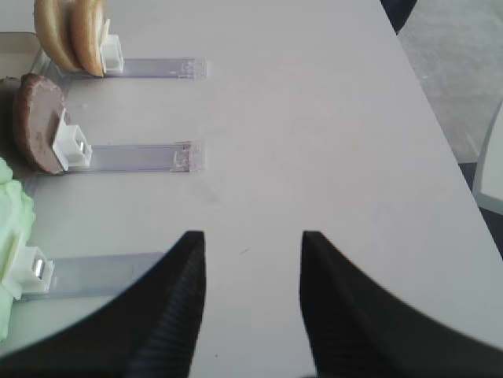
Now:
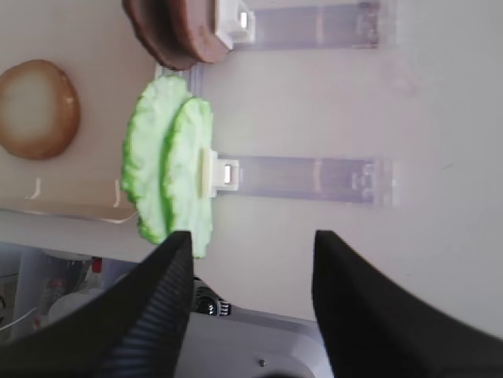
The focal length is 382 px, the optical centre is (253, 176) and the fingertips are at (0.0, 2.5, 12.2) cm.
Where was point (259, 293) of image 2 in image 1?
out of view
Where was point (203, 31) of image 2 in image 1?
[41, 138]
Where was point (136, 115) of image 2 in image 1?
out of view
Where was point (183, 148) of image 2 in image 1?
out of view
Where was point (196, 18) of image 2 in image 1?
[35, 125]
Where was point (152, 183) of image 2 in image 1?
out of view
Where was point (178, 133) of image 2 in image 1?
out of view
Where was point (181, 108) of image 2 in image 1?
[3, 183]
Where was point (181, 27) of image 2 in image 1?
[21, 125]
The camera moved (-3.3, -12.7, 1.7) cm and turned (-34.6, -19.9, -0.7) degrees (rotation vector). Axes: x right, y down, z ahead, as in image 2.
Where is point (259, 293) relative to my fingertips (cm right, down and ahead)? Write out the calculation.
Match in image 1: out of view, so can't triangulate
Depth by eye ≈ 32.3 cm
Right of the camera = (x − centre x) × depth / focal length = (259 − 253) × 32.3 / 382 = 0.5 cm
Down from the camera = (y − centre y) × depth / focal length = (293 − 176) × 32.3 / 382 = 9.9 cm
From the fingertips = (right, down, depth) − fingertips = (0.5, 9.9, 32.3) − (0.0, 2.5, 12.2) = (0.5, 7.4, 20.1) cm
Would the fingertips close on that exact spot? no
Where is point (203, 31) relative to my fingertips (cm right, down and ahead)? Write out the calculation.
Match in image 1: (41, 138)
Lens distortion: small
With the camera's turn undone = (41, 138) rotated by (34.6, 19.9, 0.7) degrees = (163, -125)
Shift in y = -125 − 31 = -156 px
Pixels from centre = -125 − 176 = -301 px
Depth = (focal length × move down − pixels from centre × move ahead) / shift = (382 × (-12.7) − (-301) × 1.7) / (-156) = (-4851.4 − (-511.7)) / (-156) = -4339.7 / (-156) = 27.8 cm
Right of the camera = (x − centre x) × depth / focal length = (203 − 253) × 27.8 / 382 = -3.6 cm
Down from the camera = (y − centre y) × depth / focal length = (31 − 176) × 27.8 / 382 = -10.6 cm
From the fingertips = (right, down, depth) − fingertips = (-3.6, -10.6, 27.8) − (0.0, 2.5, 12.2) = (-3.6, -13.1, 15.6) cm
Would the fingertips close on that exact spot? no
